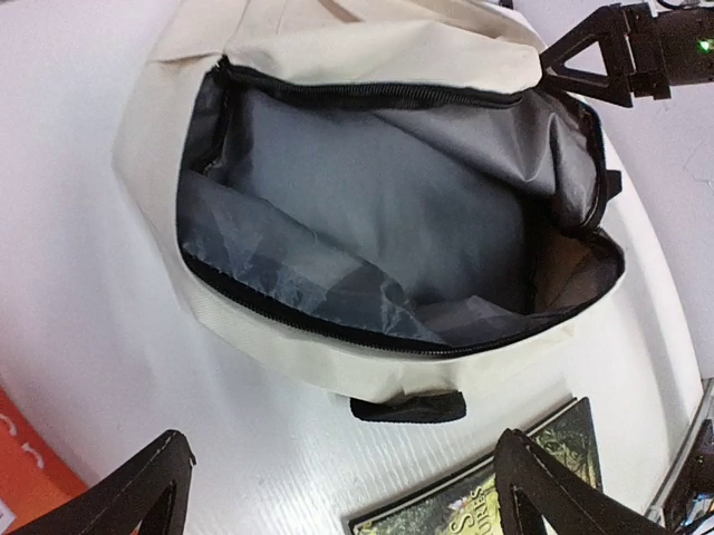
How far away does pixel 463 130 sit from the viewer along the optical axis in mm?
221

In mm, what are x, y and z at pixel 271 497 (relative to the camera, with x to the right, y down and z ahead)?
(-40, 124, 170)

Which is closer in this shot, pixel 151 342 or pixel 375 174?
pixel 151 342

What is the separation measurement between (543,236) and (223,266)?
22.6 cm

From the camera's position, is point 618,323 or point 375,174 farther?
point 618,323

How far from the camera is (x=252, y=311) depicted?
0.14m

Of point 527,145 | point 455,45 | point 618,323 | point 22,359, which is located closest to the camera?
point 22,359

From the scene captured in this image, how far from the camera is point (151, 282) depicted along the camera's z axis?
0.18 meters

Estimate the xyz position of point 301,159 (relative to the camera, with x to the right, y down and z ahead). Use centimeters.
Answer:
(-2.5, -5.4, 19.9)

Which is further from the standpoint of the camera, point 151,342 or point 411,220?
point 411,220

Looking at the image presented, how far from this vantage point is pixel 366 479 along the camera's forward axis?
19.1 centimetres

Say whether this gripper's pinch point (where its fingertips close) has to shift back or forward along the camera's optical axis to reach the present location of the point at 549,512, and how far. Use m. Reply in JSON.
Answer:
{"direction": "back", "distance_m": 0.032}

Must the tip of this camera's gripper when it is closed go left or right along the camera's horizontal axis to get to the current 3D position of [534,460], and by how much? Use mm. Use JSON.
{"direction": "right", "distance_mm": 43}

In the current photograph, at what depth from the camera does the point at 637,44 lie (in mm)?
159

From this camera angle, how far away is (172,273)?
0.622ft

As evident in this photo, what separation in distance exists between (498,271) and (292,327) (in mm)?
160

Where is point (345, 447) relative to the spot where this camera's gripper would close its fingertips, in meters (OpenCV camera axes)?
(-0.002, 0.052, 0.100)

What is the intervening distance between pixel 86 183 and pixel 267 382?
0.16 metres

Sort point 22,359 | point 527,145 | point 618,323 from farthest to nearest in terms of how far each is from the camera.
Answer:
point 618,323 > point 527,145 > point 22,359

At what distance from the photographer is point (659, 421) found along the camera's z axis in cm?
31.7

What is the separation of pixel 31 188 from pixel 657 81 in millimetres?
387

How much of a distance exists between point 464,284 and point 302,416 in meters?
0.13

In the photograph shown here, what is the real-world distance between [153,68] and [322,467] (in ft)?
0.88

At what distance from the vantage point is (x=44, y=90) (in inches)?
7.34

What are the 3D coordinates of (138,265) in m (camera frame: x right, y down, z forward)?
(-0.112, 0.003, 0.184)

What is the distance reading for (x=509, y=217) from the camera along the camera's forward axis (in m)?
0.25

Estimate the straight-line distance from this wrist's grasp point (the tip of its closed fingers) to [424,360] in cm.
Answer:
6.0
